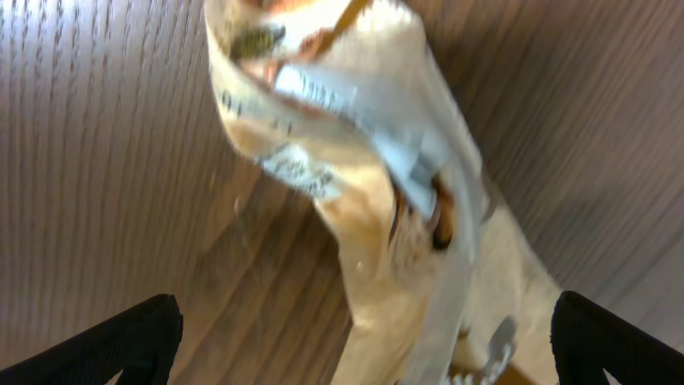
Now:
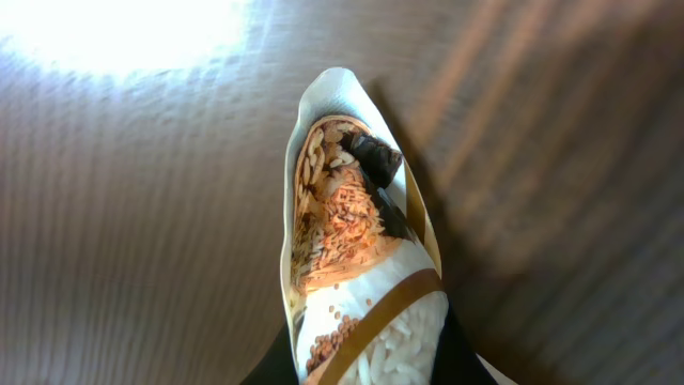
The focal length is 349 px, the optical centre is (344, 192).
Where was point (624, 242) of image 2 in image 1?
[460, 70]
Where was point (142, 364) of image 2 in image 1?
[62, 257]
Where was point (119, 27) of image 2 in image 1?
out of view
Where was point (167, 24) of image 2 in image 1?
out of view
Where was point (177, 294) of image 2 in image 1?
[89, 171]
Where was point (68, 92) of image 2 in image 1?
out of view
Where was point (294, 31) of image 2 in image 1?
out of view
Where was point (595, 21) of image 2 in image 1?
out of view
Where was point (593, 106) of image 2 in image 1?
out of view
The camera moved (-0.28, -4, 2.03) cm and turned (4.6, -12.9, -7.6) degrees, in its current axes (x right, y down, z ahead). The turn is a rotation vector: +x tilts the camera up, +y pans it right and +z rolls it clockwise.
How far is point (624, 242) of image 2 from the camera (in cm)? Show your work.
Match in image 1: (460, 70)
Lens distortion: small
Without the rotation = (460, 70) rotated by (-4.6, 12.9, 7.6) degrees = (567, 112)
Shift in y = 112 - 242 = -130 px
Pixels from centre = 112 - 192 = -80 px
Depth = (focal length * move down - pixels from centre * move ahead) / shift = (349 * (-4) - (-80) * 2.03) / (-130) = (-1396 - (-162.4)) / (-130) = -1233.6 / (-130) = 9.5 cm
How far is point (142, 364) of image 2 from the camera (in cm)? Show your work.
Match in image 1: (62, 257)
Lens distortion: small
Without the rotation = (62, 257) rotated by (-4.6, 12.9, 7.6) degrees = (164, 247)
Shift in y = 247 - 364 = -117 px
Pixels from centre = 247 - 192 = 55 px
Depth = (focal length * move down - pixels from centre * move ahead) / shift = (349 * (-4) - 55 * 2.03) / (-117) = (-1396 - 111.65) / (-117) = -1507.65 / (-117) = 12.9 cm
